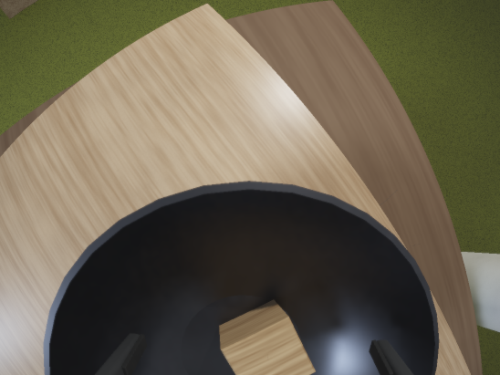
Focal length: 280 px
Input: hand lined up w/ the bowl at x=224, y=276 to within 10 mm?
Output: no
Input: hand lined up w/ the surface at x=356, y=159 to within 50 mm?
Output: no
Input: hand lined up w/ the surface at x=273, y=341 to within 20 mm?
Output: yes
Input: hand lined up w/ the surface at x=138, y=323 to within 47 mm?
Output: no
